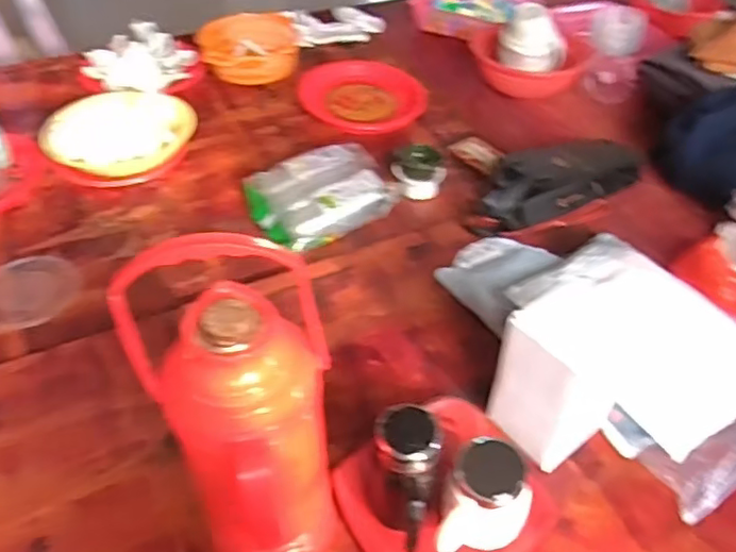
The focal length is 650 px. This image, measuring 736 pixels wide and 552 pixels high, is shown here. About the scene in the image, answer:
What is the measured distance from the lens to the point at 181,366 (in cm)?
51.3

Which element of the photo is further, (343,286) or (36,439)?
(343,286)

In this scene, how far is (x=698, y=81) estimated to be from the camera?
126.1cm

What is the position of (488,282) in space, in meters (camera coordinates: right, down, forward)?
(0.187, 0.010, 0.995)

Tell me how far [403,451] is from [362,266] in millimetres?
441

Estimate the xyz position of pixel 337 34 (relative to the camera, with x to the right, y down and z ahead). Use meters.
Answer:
(-0.075, -0.611, 1.654)

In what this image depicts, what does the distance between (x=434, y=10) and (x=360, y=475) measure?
51.73 inches

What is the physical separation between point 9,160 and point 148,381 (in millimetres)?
928

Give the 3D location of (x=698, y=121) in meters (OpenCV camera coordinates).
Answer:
(0.563, -0.263, 1.073)

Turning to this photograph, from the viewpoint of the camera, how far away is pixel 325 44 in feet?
5.40

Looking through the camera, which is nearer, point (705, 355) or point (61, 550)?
point (61, 550)

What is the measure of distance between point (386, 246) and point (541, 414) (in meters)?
0.45

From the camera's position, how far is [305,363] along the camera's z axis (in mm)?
544

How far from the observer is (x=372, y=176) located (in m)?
1.12

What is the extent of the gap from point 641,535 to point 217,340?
54.1 centimetres

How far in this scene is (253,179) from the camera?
1.18m

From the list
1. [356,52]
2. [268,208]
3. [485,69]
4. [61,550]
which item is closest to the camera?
[61,550]

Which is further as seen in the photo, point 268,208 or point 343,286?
point 268,208

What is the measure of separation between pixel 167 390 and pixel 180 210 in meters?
0.67

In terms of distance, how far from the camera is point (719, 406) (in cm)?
78.5

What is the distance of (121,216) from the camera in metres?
1.17

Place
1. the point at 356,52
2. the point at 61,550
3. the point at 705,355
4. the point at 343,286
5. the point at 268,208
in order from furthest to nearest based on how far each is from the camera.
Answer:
1. the point at 356,52
2. the point at 268,208
3. the point at 343,286
4. the point at 705,355
5. the point at 61,550

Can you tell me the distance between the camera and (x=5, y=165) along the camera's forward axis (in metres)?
1.23
